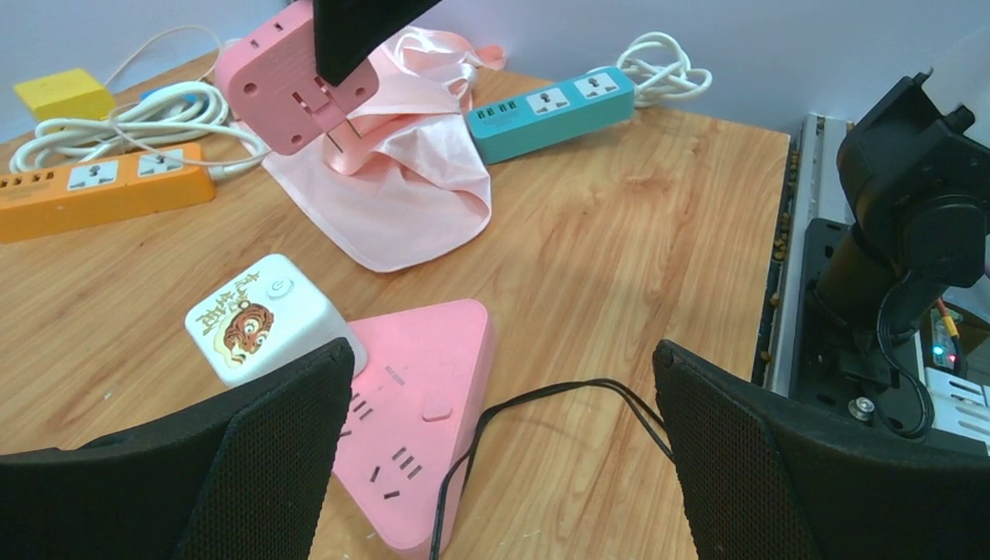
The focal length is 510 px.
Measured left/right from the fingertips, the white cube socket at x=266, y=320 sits 4 inches left.
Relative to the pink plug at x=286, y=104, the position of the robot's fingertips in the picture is lower.
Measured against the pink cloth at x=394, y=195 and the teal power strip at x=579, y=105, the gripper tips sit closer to the pink cloth.
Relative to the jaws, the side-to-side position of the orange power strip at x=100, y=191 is 13 inches left.
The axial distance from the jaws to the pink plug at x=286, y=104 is 5 inches.
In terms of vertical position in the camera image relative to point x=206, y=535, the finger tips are further up.
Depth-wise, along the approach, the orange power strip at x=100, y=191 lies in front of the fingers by 9 inches.
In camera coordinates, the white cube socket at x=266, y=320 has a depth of 9 inches.
